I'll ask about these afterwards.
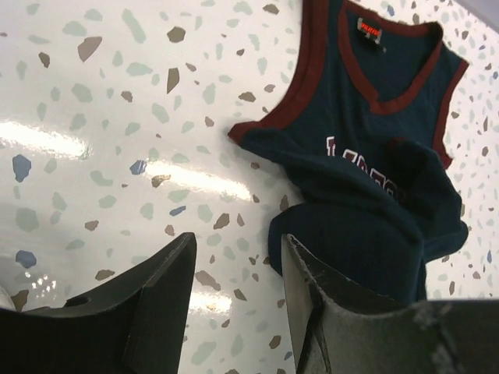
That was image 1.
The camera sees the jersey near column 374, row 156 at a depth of 0.393m.
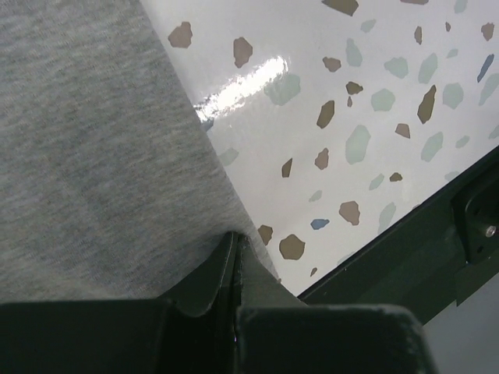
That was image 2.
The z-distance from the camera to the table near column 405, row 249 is 0.207m.
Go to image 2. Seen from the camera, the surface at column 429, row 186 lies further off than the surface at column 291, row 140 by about 0.051m.
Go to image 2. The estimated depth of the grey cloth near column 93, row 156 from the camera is 0.113m.
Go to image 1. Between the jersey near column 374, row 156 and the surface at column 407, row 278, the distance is 0.162m.
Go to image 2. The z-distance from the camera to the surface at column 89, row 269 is 0.126m.
